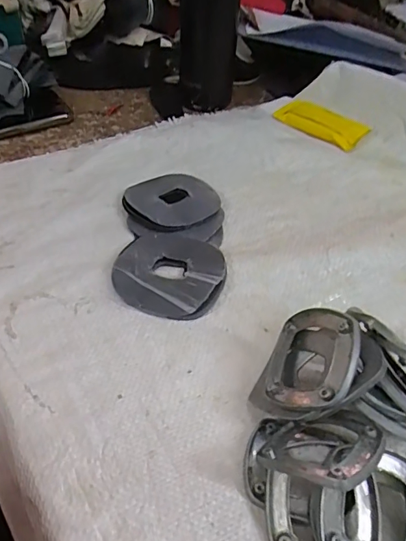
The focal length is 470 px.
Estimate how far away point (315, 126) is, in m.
0.517
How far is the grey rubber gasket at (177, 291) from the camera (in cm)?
37.4
